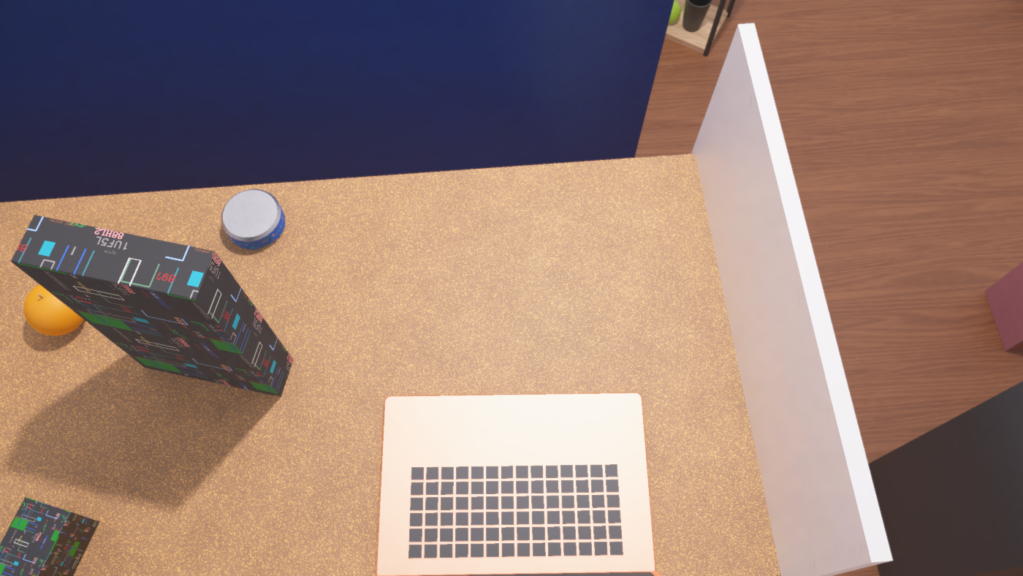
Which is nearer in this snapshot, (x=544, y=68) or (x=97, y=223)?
(x=97, y=223)

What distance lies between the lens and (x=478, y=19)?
140.0 centimetres

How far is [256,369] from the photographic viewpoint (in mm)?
1003

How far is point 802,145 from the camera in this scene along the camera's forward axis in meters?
2.225

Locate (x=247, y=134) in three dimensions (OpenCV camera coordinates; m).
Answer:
(-0.522, -0.302, 1.641)

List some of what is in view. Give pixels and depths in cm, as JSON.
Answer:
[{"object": "laptop", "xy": [515, 486], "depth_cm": 105.2}, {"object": "can", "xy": [253, 219], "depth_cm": 118.0}]

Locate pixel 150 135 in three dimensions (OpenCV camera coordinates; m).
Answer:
(-0.702, -0.297, 1.617)

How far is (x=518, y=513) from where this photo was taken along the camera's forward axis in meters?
1.037

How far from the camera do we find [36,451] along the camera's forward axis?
1080 mm

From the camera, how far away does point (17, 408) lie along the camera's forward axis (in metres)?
1.103

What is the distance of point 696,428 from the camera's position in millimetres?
1095

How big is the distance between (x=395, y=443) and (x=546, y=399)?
0.673 feet

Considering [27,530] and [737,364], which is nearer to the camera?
[27,530]

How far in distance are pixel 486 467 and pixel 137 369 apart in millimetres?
493

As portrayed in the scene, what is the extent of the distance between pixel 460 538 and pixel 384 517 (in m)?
0.099

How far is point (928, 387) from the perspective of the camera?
1953 millimetres

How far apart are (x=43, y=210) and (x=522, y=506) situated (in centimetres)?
82.5
